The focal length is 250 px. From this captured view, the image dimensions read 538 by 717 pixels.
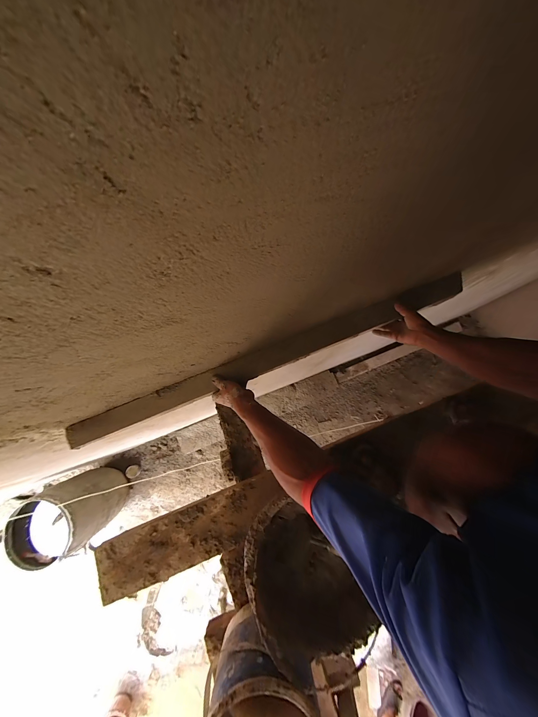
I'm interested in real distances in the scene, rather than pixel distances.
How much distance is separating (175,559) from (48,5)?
0.749 m

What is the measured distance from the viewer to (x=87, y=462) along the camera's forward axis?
83.01 inches

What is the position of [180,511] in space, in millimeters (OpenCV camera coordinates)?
(-207, 360, 579)

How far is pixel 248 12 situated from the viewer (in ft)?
0.317

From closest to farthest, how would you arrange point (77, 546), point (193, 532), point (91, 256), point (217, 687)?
point (91, 256), point (217, 687), point (193, 532), point (77, 546)

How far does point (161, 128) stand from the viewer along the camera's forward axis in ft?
0.397

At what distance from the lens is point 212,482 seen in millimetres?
2434

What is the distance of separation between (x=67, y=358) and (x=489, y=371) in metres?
0.650

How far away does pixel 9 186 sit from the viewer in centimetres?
11.9

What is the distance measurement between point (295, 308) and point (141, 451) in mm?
2556

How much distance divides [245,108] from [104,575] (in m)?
0.817

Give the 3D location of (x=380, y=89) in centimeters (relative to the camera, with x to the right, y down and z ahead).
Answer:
(6.4, -15.6, 14.3)

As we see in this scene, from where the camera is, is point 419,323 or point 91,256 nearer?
point 91,256

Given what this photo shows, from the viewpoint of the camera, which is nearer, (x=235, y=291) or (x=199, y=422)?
(x=235, y=291)

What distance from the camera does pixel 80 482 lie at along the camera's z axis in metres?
1.907

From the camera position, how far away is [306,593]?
17.41 inches

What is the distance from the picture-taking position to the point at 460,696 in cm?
13.1

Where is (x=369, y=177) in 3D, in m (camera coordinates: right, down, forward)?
(0.084, -0.152, 0.207)

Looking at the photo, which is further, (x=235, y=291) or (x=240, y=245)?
(x=235, y=291)

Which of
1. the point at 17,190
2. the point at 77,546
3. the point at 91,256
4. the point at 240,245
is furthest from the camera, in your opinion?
the point at 77,546

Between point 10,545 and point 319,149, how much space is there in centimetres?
260.6

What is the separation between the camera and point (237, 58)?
0.108 metres

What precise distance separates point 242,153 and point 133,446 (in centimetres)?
267.5
